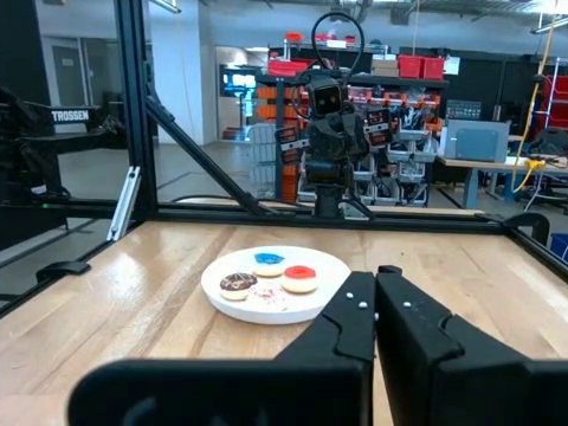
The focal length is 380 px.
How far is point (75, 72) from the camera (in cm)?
438.3
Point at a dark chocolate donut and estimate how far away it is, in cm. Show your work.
Pixel: (237, 282)
Edges: (220, 281), (256, 281)
Size in the image = 256 - 220 = 36 px
Physical size ≈ 4.4 cm
Depth = focal length * physical size / size in the image = 380 * 4.4 / 36 = 46.4 cm
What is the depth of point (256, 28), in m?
4.580
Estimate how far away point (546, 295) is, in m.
0.522
